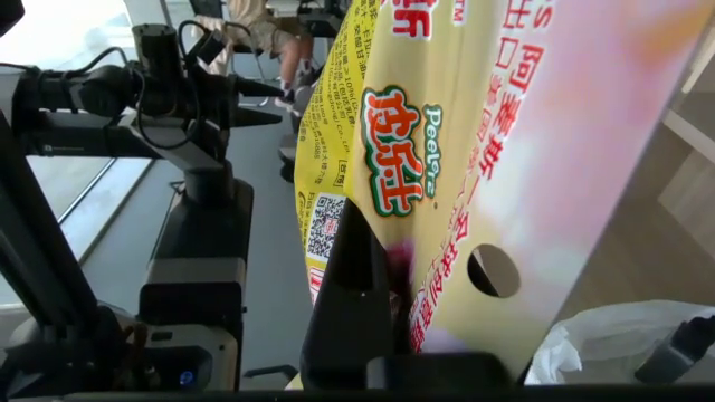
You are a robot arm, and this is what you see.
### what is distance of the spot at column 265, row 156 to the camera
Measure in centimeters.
228.3

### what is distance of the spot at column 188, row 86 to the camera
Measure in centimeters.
57.1

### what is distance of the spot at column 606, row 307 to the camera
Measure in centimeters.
56.9

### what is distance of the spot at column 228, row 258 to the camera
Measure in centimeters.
61.5

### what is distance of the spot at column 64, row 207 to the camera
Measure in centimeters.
226.3

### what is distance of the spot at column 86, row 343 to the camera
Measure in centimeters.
37.9

